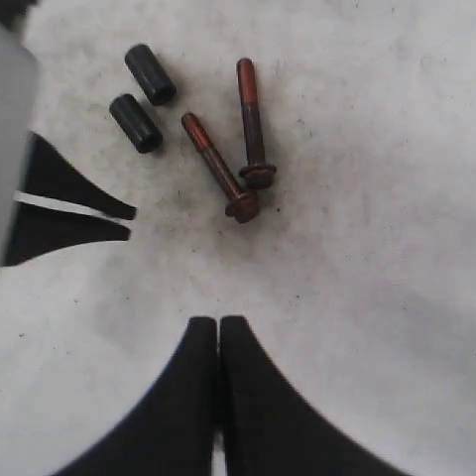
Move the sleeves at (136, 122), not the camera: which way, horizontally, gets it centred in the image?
right
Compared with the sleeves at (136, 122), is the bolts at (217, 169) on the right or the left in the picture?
right
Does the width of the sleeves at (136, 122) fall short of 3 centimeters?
yes
